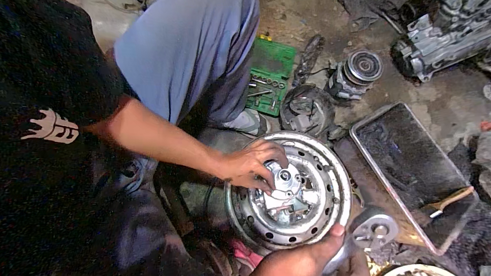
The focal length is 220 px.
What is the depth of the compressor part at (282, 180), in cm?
48.7
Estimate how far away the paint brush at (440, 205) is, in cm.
69.2
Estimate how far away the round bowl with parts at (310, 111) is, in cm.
82.8
